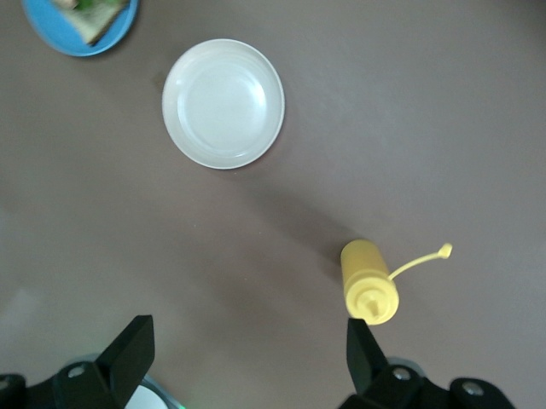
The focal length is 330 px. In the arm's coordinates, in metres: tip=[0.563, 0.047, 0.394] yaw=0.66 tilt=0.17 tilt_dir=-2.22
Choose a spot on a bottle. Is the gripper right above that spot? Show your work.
Bottle: at (368, 285)
Spot straight below the gripper: (304, 204)
Error right in the picture ~ 0.087 m
Error up in the picture ~ -0.071 m
Picture right, in the arm's axes = (cos(yaw), sin(yaw)) = (cos(0.66), sin(0.66)) = (0.790, 0.613)
Picture up, in the arm's axes = (-sin(yaw), cos(yaw)) = (-0.613, 0.790)
Move = error right * picture right + error up * picture up = 0.087 * (0.790, 0.613) + (-0.071) * (-0.613, 0.790) = (0.112, -0.003) m
New position = tip + move = (0.563, 0.047) + (0.112, -0.003) = (0.675, 0.044) m
Distance to move = sqrt(0.112**2 + (-0.003)**2) = 0.112 m
Lined up (within 0.02 m)? 0.112 >= 0.02, so no
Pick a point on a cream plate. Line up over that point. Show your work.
Cream plate: at (223, 103)
Spot straight below the gripper: (304, 204)
Error right in the picture ~ -0.132 m
Error up in the picture ~ 0.166 m
Picture right, in the arm's axes = (cos(yaw), sin(yaw)) = (cos(0.66), sin(0.66)) = (0.790, 0.613)
Picture up, in the arm's axes = (-sin(yaw), cos(yaw)) = (-0.613, 0.790)
Move = error right * picture right + error up * picture up = -0.132 * (0.790, 0.613) + 0.166 * (-0.613, 0.790) = (-0.206, 0.050) m
New position = tip + move = (0.563, 0.047) + (-0.206, 0.050) = (0.357, 0.097) m
Distance to move = sqrt((-0.206)**2 + 0.050**2) = 0.212 m
Lined up to begin with (within 0.02 m)? 0.212 >= 0.02, so no
